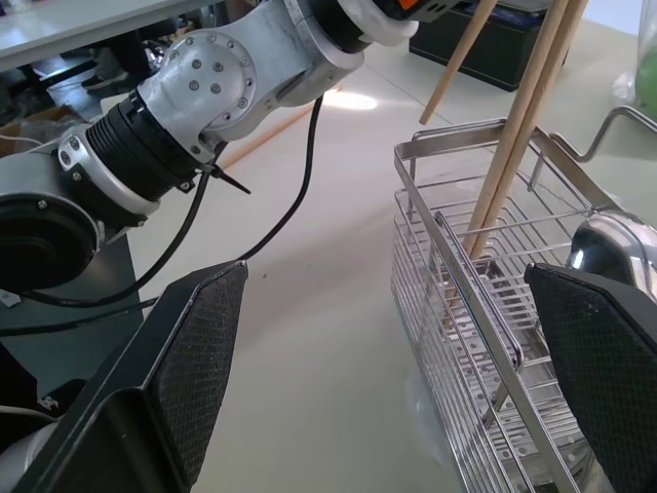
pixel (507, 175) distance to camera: 9.4 in
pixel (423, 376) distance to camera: 11.1 in
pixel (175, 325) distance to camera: 2.6 in
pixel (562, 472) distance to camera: 4.9 in
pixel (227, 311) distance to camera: 3.5 in
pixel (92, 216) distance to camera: 9.2 in
